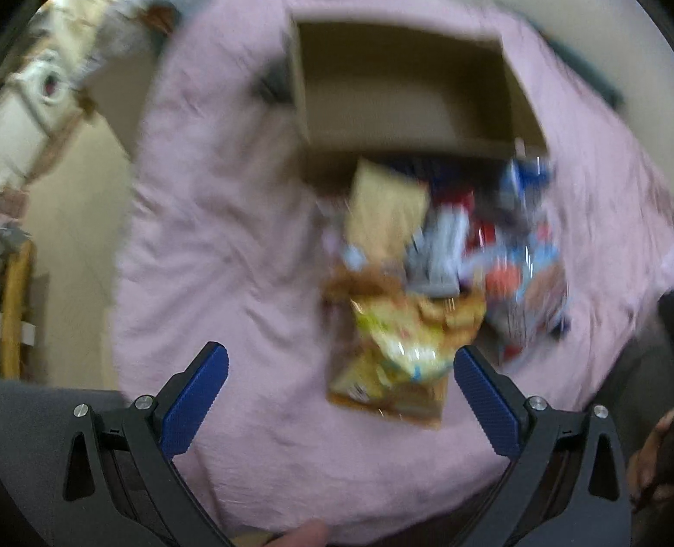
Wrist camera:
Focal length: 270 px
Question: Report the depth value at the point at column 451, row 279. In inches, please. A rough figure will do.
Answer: Roughly 7in from the viewpoint.

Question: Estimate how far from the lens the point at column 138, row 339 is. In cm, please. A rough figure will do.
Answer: Maybe 17cm.

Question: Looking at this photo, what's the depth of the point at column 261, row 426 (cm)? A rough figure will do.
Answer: It's about 17cm away.

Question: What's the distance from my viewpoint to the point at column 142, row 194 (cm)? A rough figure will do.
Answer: 25cm or so.

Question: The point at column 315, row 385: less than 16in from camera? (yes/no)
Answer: Yes.

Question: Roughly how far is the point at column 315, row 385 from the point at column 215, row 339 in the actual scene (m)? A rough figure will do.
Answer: Just about 0.09m.

